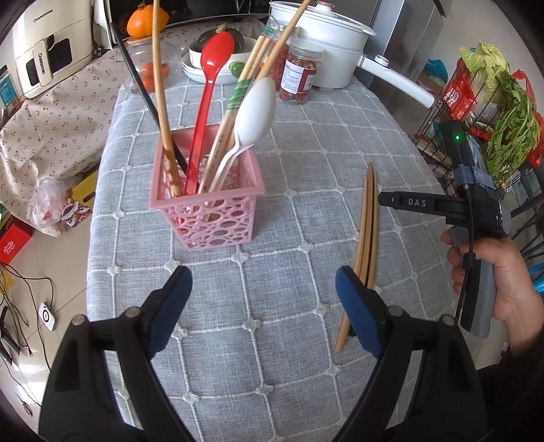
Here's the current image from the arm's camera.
point x=313, y=389 camera depth (millimetres): 147
point x=326, y=271 depth (millimetres): 212
line length point x=414, y=289 to point x=151, y=304 (millimetres): 284
Euclidean point x=218, y=323–point x=207, y=309 (millimetres): 18
